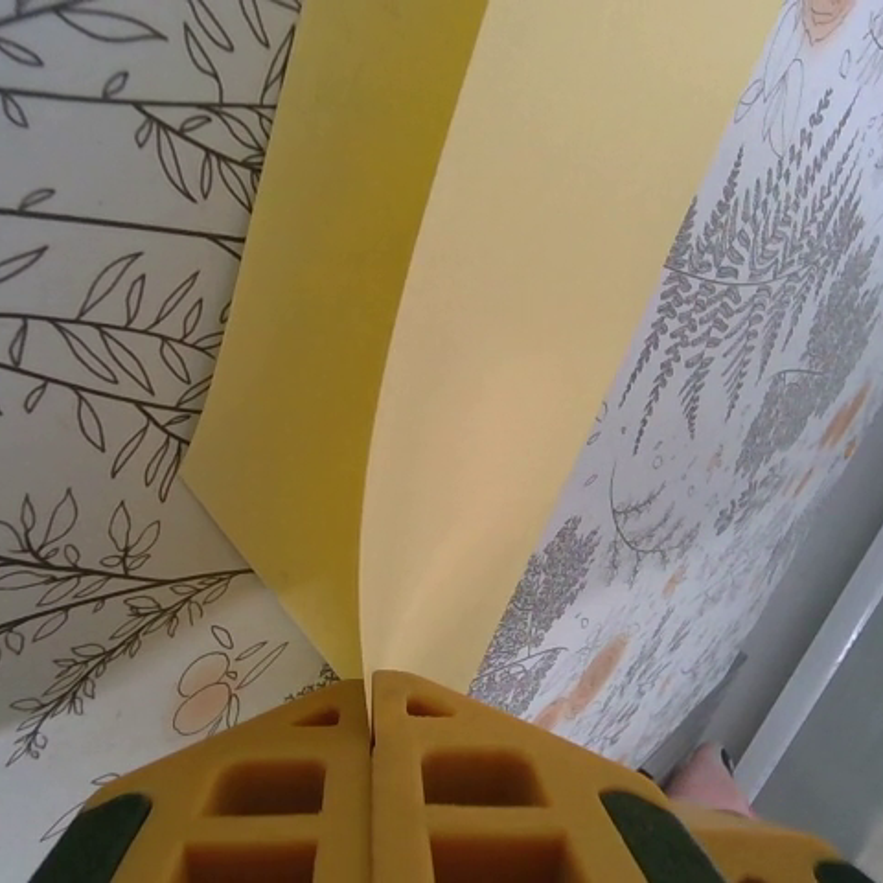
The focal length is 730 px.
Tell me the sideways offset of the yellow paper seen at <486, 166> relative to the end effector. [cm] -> right 1.3 cm
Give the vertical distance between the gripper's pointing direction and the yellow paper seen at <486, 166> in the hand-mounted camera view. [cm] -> up 6.4 cm
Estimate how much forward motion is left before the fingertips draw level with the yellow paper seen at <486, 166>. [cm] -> 2.1 cm
